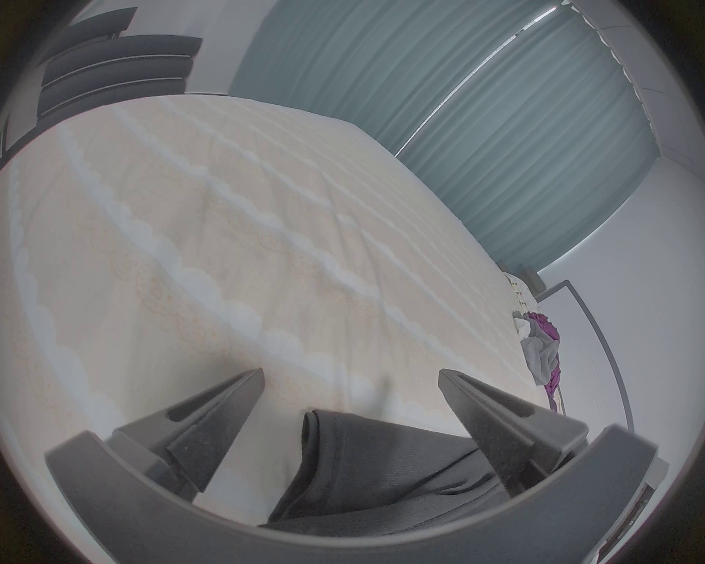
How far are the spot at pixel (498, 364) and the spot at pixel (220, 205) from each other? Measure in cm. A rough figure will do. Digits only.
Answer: 44
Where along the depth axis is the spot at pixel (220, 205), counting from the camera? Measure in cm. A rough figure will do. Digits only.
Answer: 12
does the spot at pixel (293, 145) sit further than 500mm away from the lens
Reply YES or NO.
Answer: NO.
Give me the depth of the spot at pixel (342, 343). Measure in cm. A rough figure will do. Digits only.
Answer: 12
